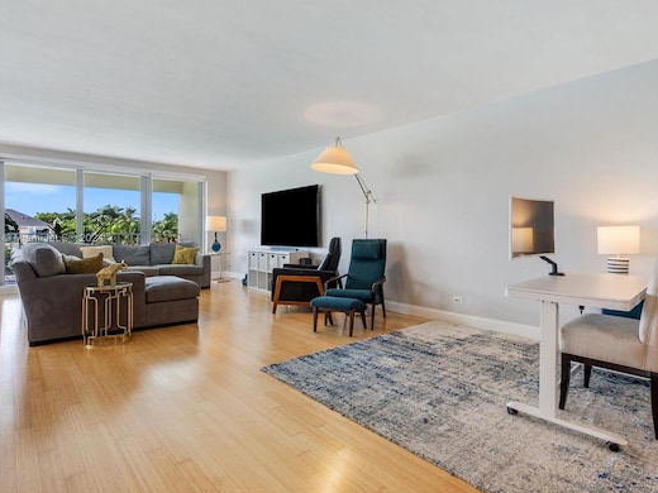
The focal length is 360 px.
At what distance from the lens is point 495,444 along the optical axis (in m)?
1.85

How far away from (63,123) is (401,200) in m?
4.55

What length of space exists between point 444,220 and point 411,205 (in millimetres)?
543

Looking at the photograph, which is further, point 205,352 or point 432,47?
point 205,352

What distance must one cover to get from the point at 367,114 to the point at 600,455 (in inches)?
148

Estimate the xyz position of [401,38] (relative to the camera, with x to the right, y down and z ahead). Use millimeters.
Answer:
(533, -1512, 2573)

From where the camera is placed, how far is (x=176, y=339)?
379 cm

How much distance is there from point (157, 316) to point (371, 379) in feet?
8.79

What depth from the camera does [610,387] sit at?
97.8 inches

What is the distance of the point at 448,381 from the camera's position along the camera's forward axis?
2.64m

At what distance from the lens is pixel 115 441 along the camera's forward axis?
76.3 inches

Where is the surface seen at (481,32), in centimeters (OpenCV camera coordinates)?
(108, -151, 247)

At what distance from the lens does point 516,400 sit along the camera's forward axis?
7.55 ft

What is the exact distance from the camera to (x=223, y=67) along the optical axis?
3133 millimetres

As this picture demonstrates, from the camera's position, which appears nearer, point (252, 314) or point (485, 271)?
point (485, 271)

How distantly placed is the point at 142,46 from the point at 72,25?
0.42 meters

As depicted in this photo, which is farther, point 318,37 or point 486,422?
point 318,37

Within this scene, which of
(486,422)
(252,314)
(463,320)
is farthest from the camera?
(252,314)

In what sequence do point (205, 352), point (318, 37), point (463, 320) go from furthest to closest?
point (463, 320) → point (205, 352) → point (318, 37)

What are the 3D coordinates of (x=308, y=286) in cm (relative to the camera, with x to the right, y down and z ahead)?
(-27, 54, 497)

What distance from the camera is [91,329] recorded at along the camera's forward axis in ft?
12.2

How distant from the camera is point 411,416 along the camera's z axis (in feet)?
7.07

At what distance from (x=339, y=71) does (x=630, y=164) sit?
2.64m
